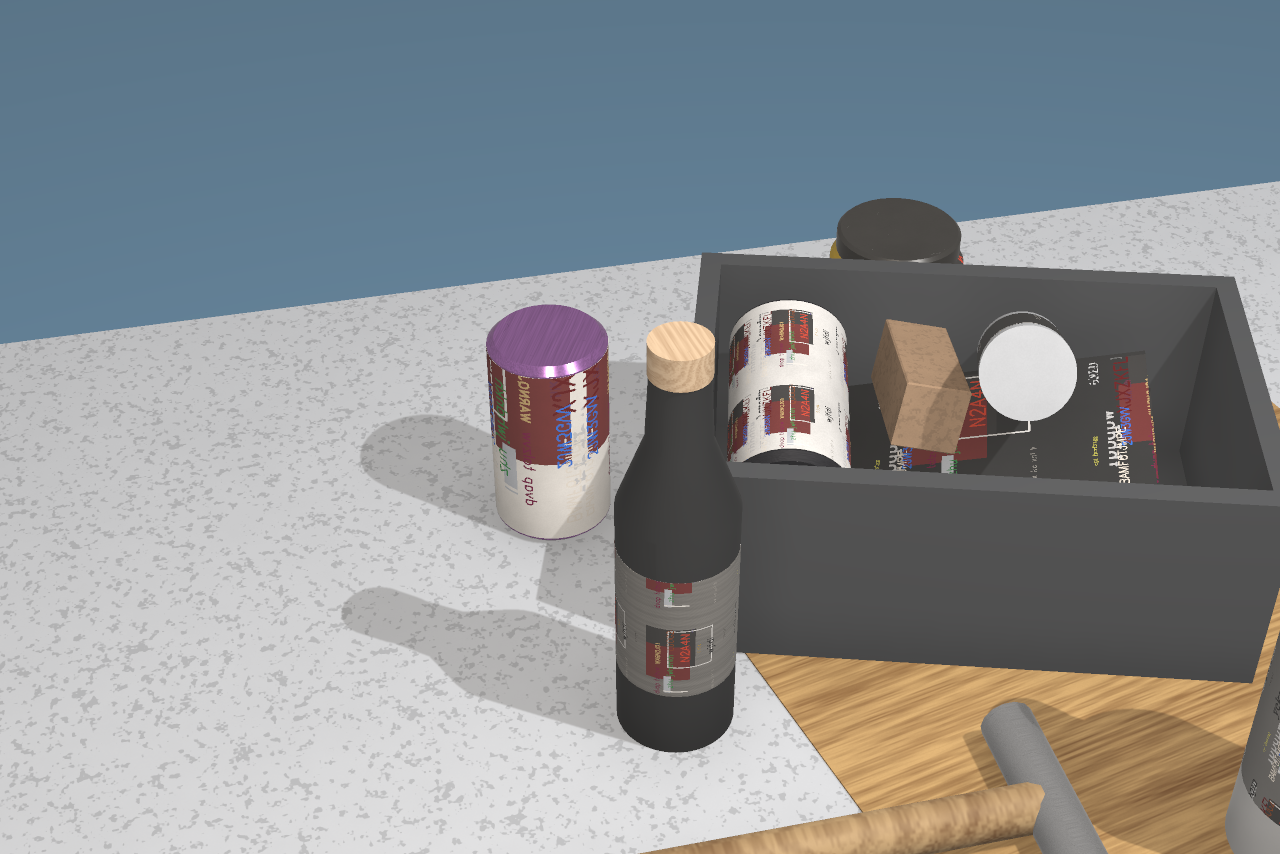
Between the bottle at (677, 556) and the point at (623, 402), the one lying at greater depth is the point at (623, 402).
The depth of the can at (550, 420) is 100.1 centimetres.
In this image, the depth of the point at (884, 813) is roughly 86.9 centimetres.
Going straight from the bottle at (677, 556) to the can at (550, 420) covers 17.4 centimetres.
